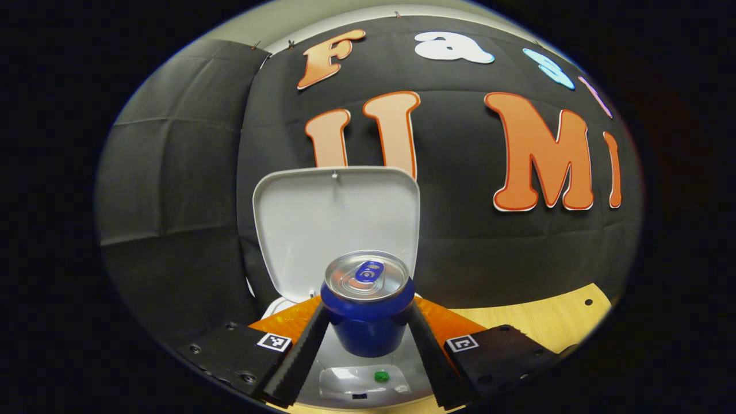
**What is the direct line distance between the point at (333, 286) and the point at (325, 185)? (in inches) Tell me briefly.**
About 5.6 inches.

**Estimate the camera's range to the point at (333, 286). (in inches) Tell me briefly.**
Depth: 4.2 inches.

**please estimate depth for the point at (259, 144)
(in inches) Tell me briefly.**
The camera is 21.1 inches from the point at (259, 144).

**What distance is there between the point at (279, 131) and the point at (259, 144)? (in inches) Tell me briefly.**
The distance is about 3.8 inches.

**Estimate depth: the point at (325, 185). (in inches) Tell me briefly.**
Roughly 8.4 inches from the viewpoint.

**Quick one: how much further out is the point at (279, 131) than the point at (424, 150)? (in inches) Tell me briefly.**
Estimated 5.5 inches.

